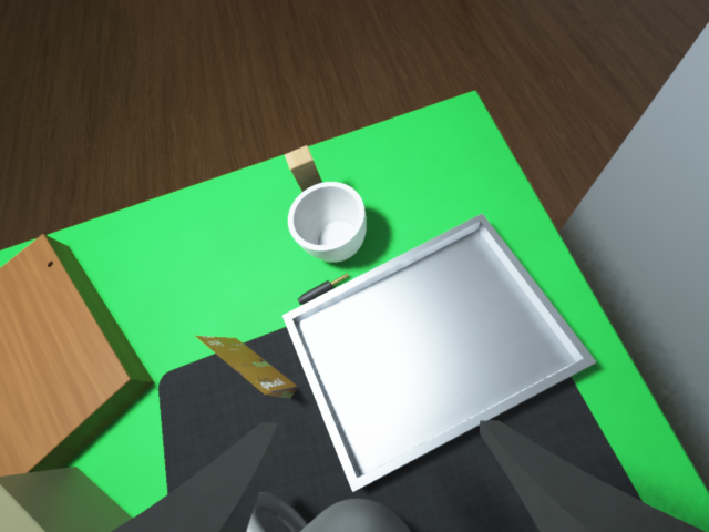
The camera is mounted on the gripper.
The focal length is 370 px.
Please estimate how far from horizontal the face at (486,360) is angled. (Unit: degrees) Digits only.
0
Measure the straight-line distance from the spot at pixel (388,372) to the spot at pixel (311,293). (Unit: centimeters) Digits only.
9
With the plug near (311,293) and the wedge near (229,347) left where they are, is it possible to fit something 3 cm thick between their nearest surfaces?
Yep
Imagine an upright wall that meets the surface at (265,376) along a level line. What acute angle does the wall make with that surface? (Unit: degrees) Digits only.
12
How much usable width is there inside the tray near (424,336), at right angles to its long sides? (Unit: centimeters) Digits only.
13
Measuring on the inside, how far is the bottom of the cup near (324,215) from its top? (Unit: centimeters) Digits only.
4
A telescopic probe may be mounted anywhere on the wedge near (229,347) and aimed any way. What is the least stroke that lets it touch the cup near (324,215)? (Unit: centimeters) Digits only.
10
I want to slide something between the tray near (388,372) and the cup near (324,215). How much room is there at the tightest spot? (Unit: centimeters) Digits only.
2
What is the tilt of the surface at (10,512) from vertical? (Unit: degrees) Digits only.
90
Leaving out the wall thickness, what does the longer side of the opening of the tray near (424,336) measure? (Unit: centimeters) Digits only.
18
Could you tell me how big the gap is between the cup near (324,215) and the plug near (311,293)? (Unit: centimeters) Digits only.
1
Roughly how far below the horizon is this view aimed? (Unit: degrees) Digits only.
65
